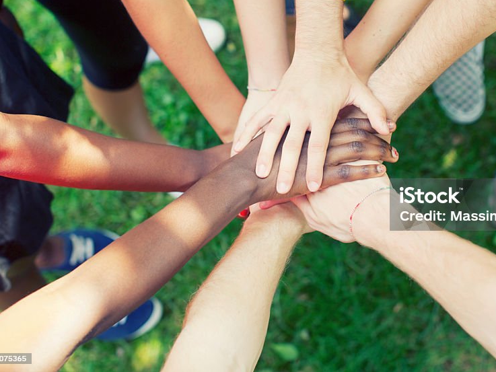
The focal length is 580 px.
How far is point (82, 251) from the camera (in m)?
2.287
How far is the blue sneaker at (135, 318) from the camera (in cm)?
222.3
